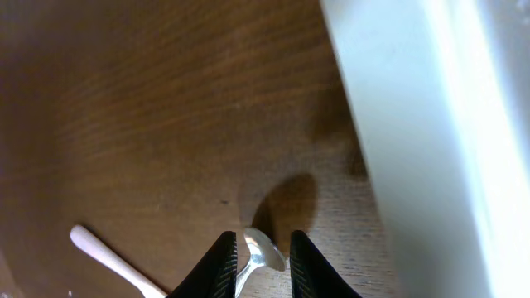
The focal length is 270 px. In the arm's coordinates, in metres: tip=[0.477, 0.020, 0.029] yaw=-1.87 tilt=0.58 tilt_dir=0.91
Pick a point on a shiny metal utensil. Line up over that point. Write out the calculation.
Shiny metal utensil: pixel (267, 257)
Spot straight below the gripper: (300, 209)
Gap right in the image ≈ -0.015 m
Gap up in the image ≈ -0.030 m
Image right, in the arm's axes = (cos(yaw), sin(yaw)) = (cos(-1.87), sin(-1.87)) = (-0.295, -0.956)
Image up, in the arm's axes = (-sin(yaw), cos(yaw)) = (0.956, -0.295)
Move = gap right × image right + gap up × image up = -0.015 × (-0.295, -0.956) + (-0.030) × (0.956, -0.295) = (-0.024, 0.023) m
Goal = tip + move = (0.477, 0.020) + (-0.024, 0.023) = (0.453, 0.043) m
Distance to move = √((-0.024)² + 0.023²) = 0.033 m
Lined up already (within 0.02 m)? 0.033 ≥ 0.02, so no
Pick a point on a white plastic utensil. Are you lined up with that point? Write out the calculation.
White plastic utensil: pixel (85, 240)
Spot straight below the gripper: (300, 209)
Gap right in the image ≈ -0.200 m
Gap up in the image ≈ -0.084 m
Image right, in the arm's axes = (cos(yaw), sin(yaw)) = (cos(-1.87), sin(-1.87)) = (-0.295, -0.956)
Image up, in the arm's axes = (-sin(yaw), cos(yaw)) = (0.956, -0.295)
Move = gap right × image right + gap up × image up = -0.200 × (-0.295, -0.956) + (-0.084) × (0.956, -0.295) = (-0.021, 0.216) m
Goal = tip + move = (0.477, 0.020) + (-0.021, 0.216) = (0.456, 0.236) m
Distance to move = √((-0.021)² + 0.216²) = 0.217 m
Lined up (within 0.02 m)? 0.217 ≥ 0.02, so no
